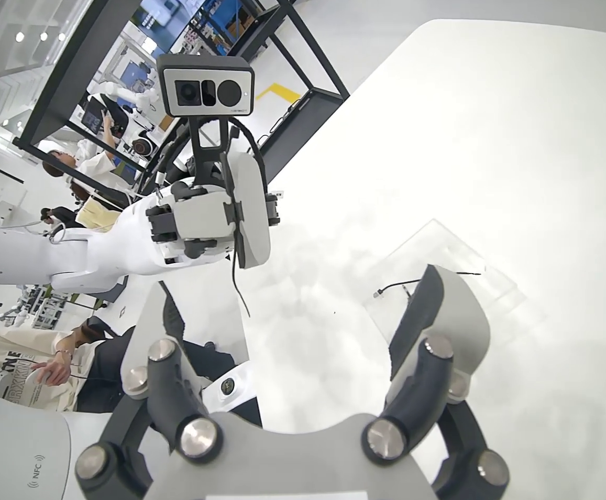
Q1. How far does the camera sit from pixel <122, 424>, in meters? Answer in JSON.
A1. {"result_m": 0.068}

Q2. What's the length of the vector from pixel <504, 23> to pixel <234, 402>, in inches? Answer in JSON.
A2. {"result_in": 35.2}

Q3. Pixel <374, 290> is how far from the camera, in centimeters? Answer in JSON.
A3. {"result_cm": 29.0}

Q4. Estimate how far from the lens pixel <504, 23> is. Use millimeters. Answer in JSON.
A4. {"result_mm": 345}

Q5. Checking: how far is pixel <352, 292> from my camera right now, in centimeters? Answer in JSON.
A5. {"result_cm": 30.7}

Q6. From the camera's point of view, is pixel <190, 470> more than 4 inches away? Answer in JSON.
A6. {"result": false}

